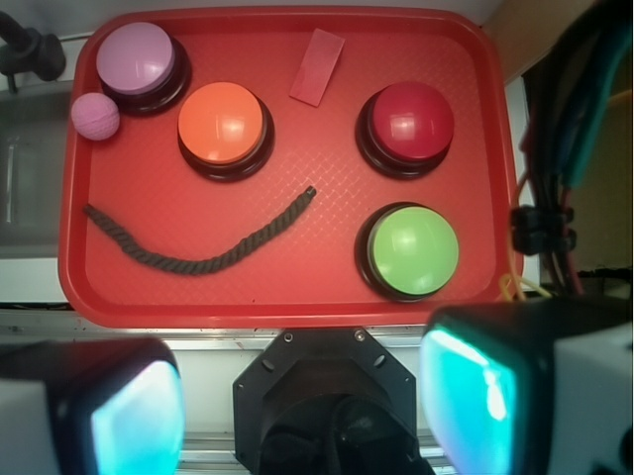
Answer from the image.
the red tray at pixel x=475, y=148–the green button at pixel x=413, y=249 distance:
0.13 m
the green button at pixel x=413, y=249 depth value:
0.26 m
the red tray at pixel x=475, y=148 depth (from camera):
0.30 m
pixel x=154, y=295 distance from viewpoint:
0.28 m
